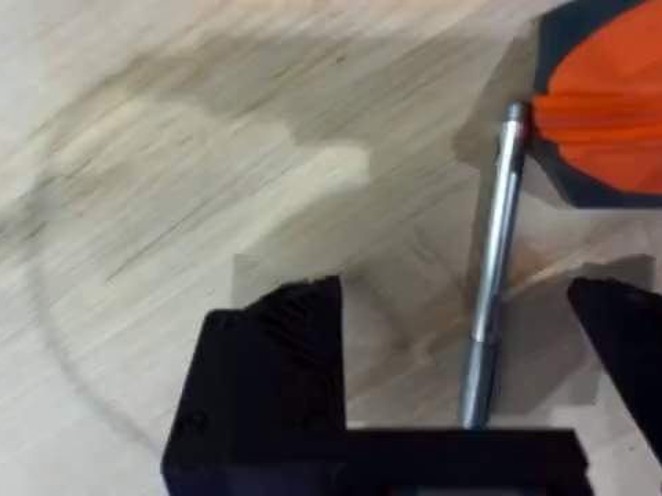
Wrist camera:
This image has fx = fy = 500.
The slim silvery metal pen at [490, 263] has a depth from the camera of 207 mm.
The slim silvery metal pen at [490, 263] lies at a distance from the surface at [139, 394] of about 162 mm.
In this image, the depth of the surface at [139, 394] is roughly 223 mm.
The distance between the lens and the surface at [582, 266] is 213 mm.
